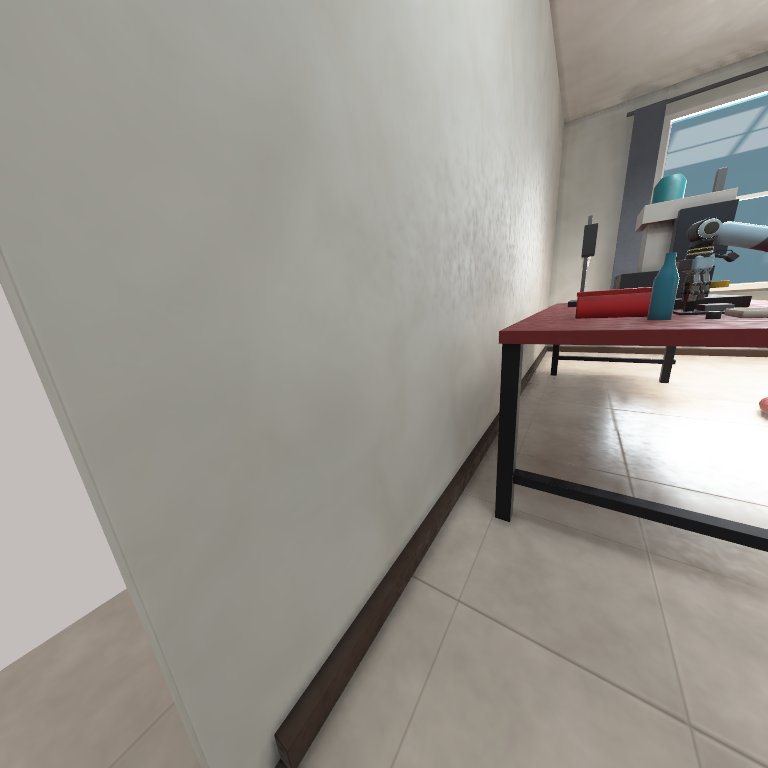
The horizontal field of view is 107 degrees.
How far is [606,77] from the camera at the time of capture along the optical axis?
298.4 cm

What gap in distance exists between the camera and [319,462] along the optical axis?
1.959 feet

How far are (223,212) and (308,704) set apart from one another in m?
0.956

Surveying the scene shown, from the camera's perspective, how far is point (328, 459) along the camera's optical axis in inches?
24.37

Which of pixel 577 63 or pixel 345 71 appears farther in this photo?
pixel 577 63

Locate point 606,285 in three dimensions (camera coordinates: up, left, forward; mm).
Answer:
(1376, -3109, 3925)

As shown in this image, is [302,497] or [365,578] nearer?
[302,497]

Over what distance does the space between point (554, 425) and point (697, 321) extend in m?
1.247

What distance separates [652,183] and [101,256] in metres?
5.014

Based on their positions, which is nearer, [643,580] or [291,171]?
[291,171]

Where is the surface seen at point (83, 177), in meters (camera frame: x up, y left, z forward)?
(0.209, 0.304, 0.284)

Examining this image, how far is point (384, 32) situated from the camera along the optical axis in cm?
63.7

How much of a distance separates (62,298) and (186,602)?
1.377ft

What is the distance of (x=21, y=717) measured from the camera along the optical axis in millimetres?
678

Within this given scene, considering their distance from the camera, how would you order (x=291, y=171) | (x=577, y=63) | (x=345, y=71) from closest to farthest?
(x=291, y=171), (x=345, y=71), (x=577, y=63)

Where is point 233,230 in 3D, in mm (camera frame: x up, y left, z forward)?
(223, 219, 409)

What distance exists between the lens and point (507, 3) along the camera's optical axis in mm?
1335

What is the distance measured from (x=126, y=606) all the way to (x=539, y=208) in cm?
383.1

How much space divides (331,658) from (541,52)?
3.681 metres

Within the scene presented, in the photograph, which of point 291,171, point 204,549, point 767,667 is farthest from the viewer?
point 767,667

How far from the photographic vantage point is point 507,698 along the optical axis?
650 millimetres

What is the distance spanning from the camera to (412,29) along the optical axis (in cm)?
72.5

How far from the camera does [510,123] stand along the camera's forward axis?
157.8 centimetres
